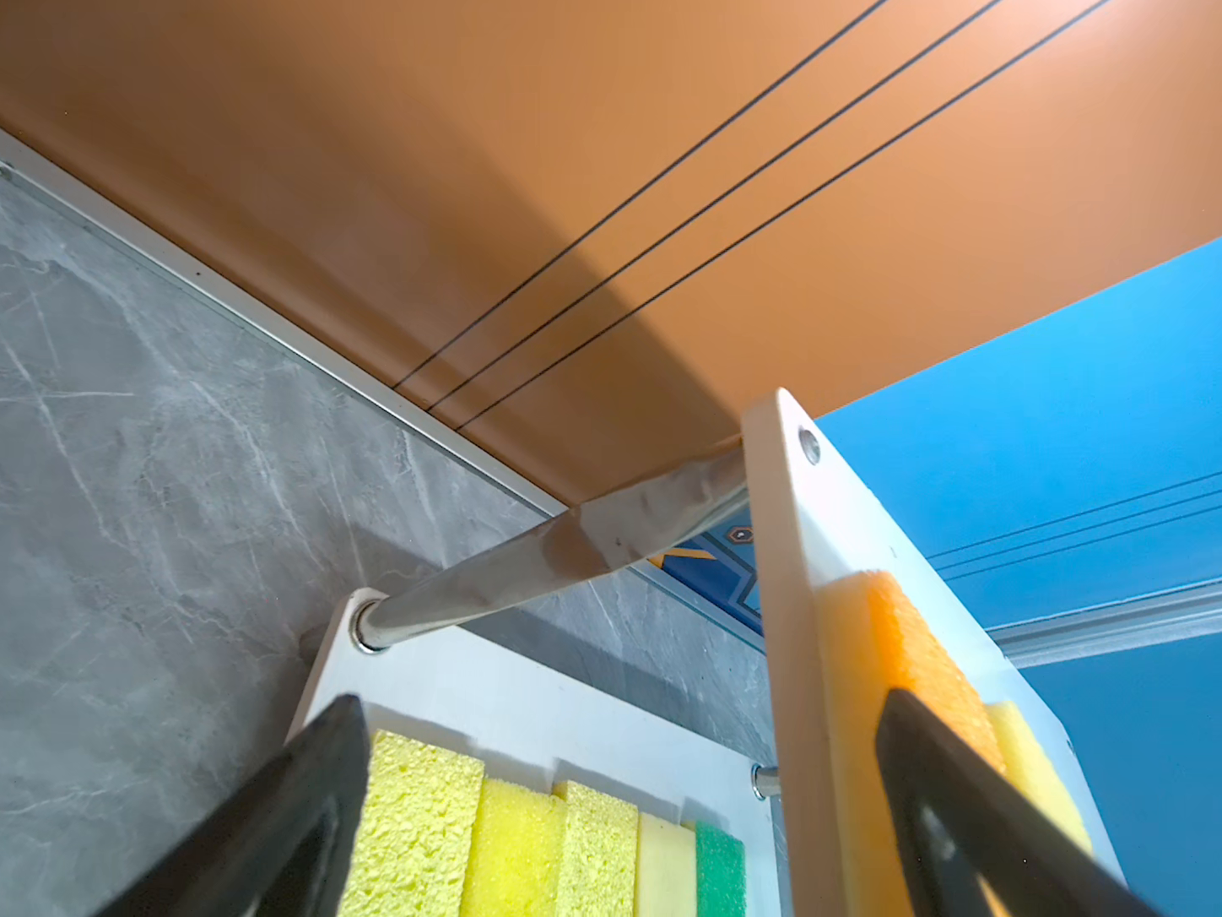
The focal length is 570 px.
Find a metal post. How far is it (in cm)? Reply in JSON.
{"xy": [642, 518], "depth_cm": 23.5}
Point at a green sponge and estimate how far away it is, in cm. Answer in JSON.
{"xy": [721, 855], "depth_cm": 47.8}
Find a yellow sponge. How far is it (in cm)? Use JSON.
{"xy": [513, 872], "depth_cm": 33.4}
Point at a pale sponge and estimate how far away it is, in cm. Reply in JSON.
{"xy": [412, 844], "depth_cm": 30.1}
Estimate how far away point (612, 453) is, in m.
0.593
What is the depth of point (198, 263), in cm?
42.8
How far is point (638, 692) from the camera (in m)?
0.603
